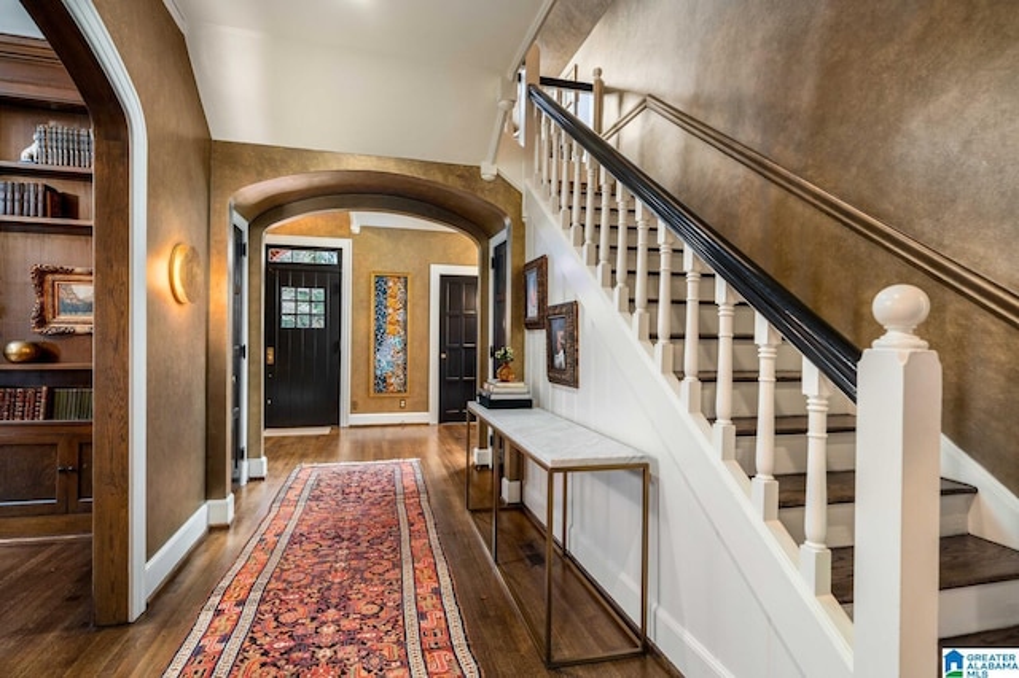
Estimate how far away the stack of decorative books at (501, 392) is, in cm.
350.0
